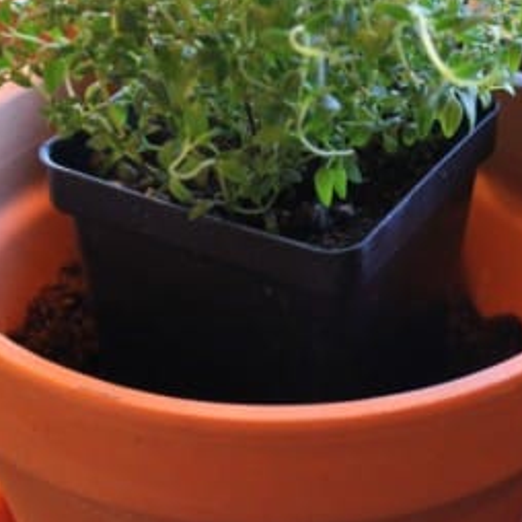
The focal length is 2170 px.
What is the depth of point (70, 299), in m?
0.64
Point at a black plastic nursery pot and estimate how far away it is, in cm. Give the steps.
Position in the image: (268, 288)
Opposite edges: (87, 284), (461, 288)
Apparent size = √((461 − 87)² + (288 − 284)²) = 374 px
Real size ≈ 10.1 cm
Distance = focal length × real size / apparent size = 2170 × 10.1 / 374 = 58.6 cm
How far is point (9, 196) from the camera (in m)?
0.63
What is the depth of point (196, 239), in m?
0.57
